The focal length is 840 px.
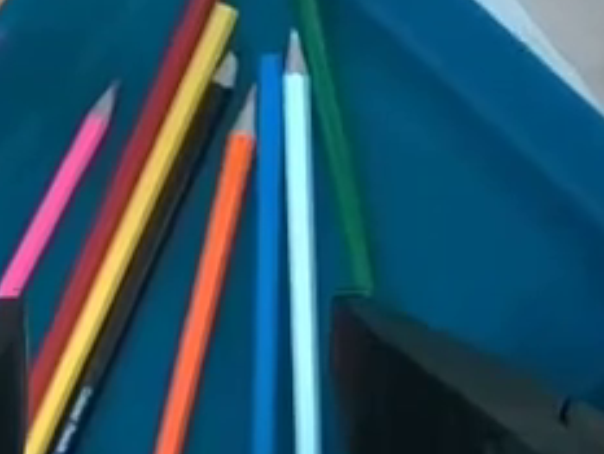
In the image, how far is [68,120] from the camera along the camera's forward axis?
0.25 m

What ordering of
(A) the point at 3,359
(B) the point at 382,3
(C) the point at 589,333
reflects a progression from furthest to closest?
(C) the point at 589,333 > (B) the point at 382,3 > (A) the point at 3,359

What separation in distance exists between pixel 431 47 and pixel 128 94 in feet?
0.29

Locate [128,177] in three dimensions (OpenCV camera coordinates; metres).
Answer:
(-0.052, -0.015, 0.251)

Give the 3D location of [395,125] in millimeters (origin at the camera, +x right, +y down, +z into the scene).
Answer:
(25, -29, 252)

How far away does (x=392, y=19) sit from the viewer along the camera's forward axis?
0.24 m

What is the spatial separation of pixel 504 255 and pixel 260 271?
0.222 feet

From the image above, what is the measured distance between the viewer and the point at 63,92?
251mm

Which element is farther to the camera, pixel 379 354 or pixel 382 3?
pixel 382 3

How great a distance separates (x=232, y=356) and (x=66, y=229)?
0.07m

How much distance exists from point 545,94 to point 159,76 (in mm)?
108

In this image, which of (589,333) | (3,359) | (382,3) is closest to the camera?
(3,359)

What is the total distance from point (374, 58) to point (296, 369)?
9.3cm

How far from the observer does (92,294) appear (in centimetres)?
25.6

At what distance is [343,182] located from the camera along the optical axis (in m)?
0.25

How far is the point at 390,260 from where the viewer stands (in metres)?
0.26

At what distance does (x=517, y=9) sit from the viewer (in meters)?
0.25

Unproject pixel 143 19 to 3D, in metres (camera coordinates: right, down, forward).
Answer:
(-0.047, -0.062, 0.247)

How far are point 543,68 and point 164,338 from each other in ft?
0.45

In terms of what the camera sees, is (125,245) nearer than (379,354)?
No

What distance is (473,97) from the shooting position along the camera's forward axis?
24.8 cm

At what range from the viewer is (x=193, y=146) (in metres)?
0.25
